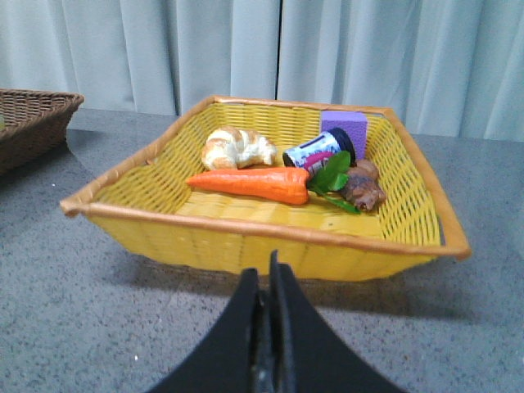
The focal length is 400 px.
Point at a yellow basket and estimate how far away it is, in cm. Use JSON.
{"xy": [166, 221], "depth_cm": 27.9}
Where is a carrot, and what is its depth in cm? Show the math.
Pixel: (282, 183)
Edges: (189, 185), (305, 185)
Apparent size = 305 - 189 = 116 px
Physical size ~ 13.3 cm
Distance from the camera = focal length * physical size / apparent size = 400 * 13.3 / 116 = 45.9 cm
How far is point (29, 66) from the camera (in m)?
0.820
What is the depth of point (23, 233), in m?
0.398
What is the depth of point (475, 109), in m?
0.722
